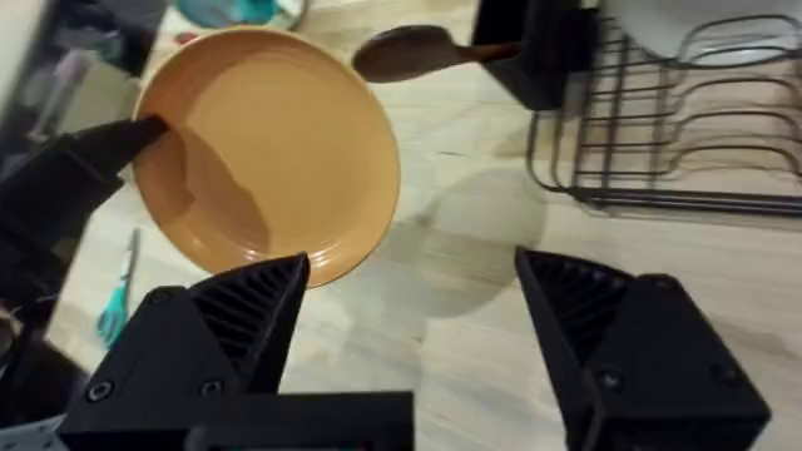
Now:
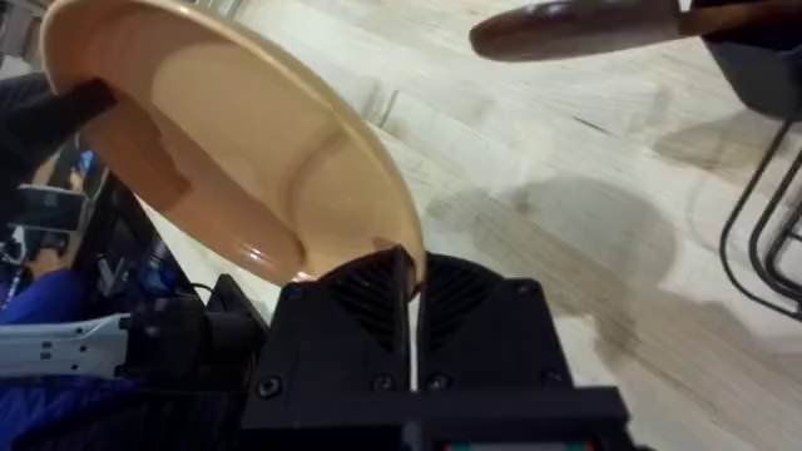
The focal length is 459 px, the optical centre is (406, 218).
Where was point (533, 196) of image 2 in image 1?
[427, 211]
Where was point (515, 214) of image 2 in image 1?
[418, 228]
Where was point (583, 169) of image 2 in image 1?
[454, 182]
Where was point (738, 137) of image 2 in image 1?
[536, 133]
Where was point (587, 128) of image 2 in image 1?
[449, 156]
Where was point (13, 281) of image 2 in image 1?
out of view
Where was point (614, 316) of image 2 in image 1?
[502, 268]
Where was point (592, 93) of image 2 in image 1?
[446, 134]
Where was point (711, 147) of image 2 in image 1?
[523, 143]
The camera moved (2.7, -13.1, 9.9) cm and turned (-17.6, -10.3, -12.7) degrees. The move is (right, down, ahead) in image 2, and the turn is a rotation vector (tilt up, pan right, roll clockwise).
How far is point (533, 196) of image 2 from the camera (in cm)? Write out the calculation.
In image 1: (427, 211)
Lens distortion: small
With the camera's turn undone = (427, 211) rotated by (17.6, 10.3, 12.7) degrees = (532, 78)
Shift in y = 78 - 196 = -118 px
Pixels from centre = 78 - 218 = -140 px
Depth = (focal length * move down - pixels from centre * move ahead) / shift = (459 * (-13.1) - (-140) * 9.9) / (-118) = (-6012.9 - (-1386)) / (-118) = -4626.9 / (-118) = 39.2 cm
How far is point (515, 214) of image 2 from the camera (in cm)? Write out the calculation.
In image 1: (418, 228)
Lens distortion: small
With the camera's turn undone = (418, 228) rotated by (17.6, 10.3, 12.7) degrees = (518, 95)
Shift in y = 95 - 214 = -119 px
Pixels from centre = 95 - 218 = -123 px
Depth = (focal length * move down - pixels from centre * move ahead) / shift = (459 * (-13.1) - (-123) * 9.9) / (-119) = (-6012.9 - (-1217.7)) / (-119) = -4795.2 / (-119) = 40.3 cm
